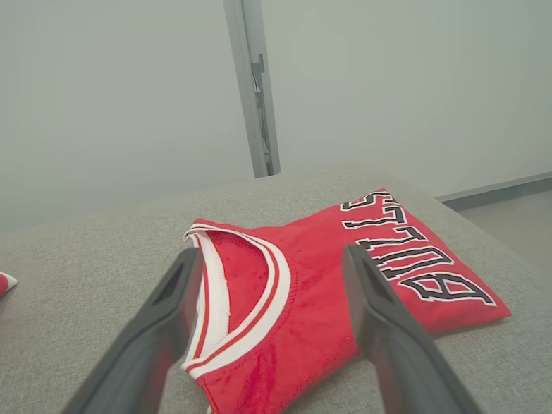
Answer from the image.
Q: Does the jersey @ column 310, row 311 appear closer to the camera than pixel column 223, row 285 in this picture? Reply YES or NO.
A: YES
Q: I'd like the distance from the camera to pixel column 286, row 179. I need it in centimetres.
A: Looks like 50.4 cm.
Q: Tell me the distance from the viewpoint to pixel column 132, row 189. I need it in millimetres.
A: About 787 mm from the camera.
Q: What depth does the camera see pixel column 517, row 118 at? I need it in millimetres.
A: I'd say 948 mm.
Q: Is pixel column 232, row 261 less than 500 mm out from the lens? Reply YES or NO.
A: YES
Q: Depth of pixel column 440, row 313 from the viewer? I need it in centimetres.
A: About 22.6 cm from the camera.
